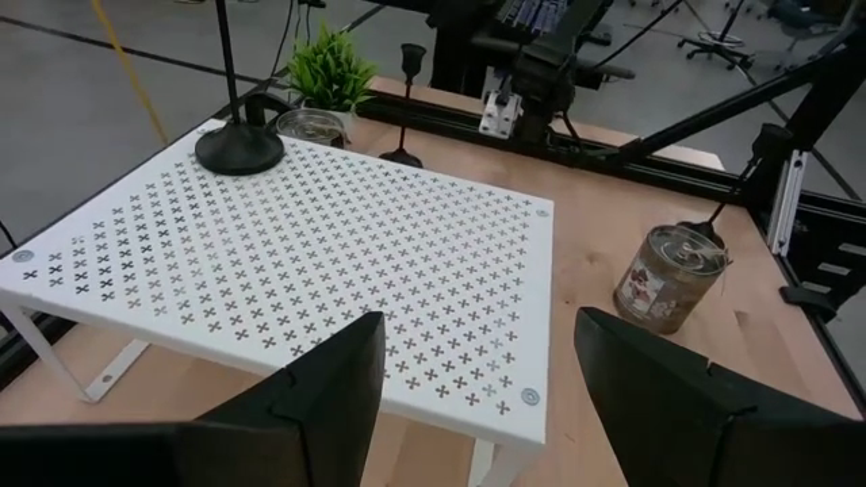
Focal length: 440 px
Should you shift left or right to be lined up with the large white perforated board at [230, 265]?
Answer: left
Along the gripper's pointing direction, would the large white perforated board lie beyond a 20 centimetres advance?
Answer: nope
